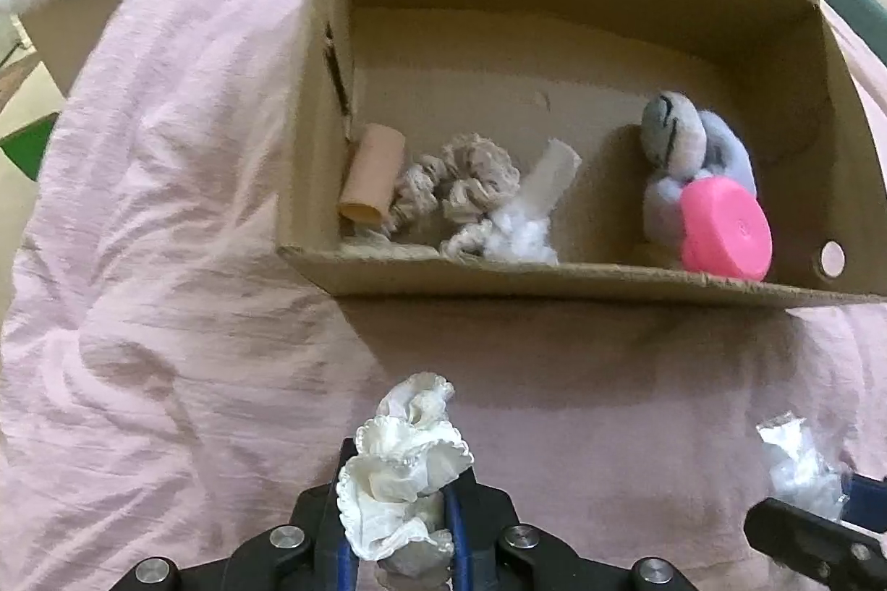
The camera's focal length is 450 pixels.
What is the depth value of the pink round lid at (727,228)? A rough figure will do. Spell it out.
Answer: Thirteen centimetres
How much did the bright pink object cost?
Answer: I can't tell its price from a photo.
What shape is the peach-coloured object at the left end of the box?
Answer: A cylinder
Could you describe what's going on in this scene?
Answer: A black gripper holds a ruffled, cream-coloured piece of fabric in front of an open cardboard box on a pale pink sheet. Inside the box are several small items, including a soft grey toy and a bright pink plastic piece. A second gripper at the lower right holds something clear and crinkly.
Width across the cardboard tube at (372,176), please. A rough figure will do. Spell it out.
Answer: Two centimetres
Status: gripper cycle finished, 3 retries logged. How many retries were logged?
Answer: 3 retries
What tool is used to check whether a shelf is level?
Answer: A spirit level
